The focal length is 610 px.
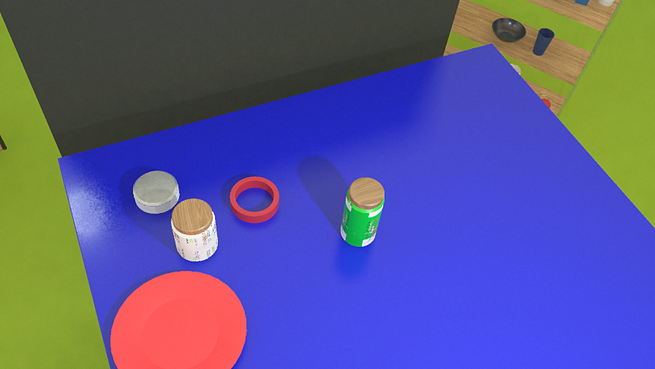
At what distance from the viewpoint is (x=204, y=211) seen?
1.070 meters

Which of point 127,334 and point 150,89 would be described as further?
point 150,89

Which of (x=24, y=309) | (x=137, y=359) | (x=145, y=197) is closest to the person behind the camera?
(x=137, y=359)

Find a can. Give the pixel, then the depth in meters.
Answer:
(156,192), 1.171 meters

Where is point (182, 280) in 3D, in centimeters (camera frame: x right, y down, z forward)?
(-26.0, 17.1, 108.8)

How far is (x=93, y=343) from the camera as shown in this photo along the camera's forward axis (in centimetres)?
196.5

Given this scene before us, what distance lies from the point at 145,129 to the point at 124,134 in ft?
0.168

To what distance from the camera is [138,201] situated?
1161 mm

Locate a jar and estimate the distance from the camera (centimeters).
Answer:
(194,230), 104.6 centimeters

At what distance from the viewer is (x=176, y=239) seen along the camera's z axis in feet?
3.559

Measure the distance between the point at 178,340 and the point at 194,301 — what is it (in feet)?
0.248

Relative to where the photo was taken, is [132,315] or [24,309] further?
[24,309]

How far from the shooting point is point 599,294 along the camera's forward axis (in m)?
1.152

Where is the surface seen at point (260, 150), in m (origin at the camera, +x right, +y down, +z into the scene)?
(-0.143, -0.073, 1.299)

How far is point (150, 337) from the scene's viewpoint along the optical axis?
103.1 centimetres

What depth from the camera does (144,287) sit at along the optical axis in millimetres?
1071

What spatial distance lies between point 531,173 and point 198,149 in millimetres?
719

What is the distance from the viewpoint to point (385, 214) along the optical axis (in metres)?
1.224

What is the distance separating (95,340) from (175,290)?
3.487 ft
